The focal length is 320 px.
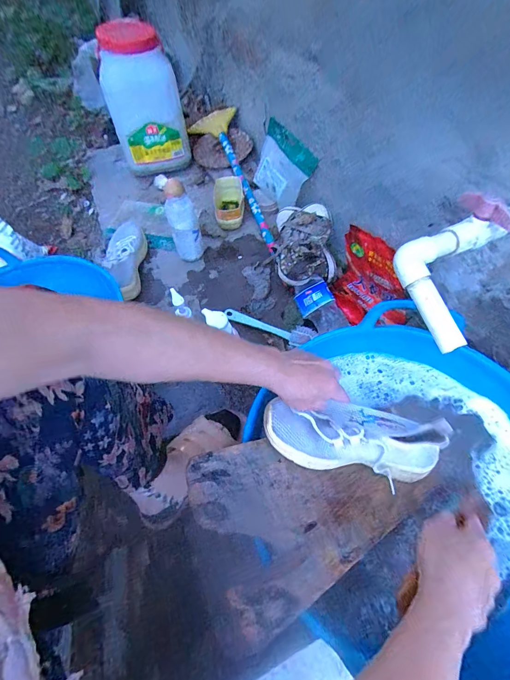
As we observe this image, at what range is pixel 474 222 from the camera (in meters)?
0.365

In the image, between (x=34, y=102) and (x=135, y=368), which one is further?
(x=34, y=102)

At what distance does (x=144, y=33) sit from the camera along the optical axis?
872 mm

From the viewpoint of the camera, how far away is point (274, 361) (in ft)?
1.080

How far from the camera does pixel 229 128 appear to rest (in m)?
1.028

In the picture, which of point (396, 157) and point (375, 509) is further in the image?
point (396, 157)

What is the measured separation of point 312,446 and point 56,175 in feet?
4.012

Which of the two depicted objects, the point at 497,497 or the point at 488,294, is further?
the point at 488,294

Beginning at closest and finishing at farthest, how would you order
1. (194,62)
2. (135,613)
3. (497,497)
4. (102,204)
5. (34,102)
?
(497,497), (135,613), (102,204), (194,62), (34,102)

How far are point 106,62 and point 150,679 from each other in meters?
1.335

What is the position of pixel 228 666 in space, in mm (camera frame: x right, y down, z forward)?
(-40, 496, 491)

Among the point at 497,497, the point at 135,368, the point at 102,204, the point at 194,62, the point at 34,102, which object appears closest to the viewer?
the point at 135,368

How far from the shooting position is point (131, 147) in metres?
0.928

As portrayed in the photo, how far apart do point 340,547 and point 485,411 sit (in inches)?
11.71

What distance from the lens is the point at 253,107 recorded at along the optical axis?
940 mm

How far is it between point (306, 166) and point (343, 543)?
0.767m

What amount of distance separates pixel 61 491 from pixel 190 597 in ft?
1.247

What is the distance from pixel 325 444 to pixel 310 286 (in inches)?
14.96

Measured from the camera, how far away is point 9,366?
0.201 m

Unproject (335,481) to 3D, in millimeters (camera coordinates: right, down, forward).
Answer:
(97, 172, 393)

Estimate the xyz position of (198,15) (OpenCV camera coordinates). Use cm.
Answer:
(-19.5, -111.0, 110.6)

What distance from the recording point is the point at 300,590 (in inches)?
12.22

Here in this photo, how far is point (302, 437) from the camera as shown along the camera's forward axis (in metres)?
0.372
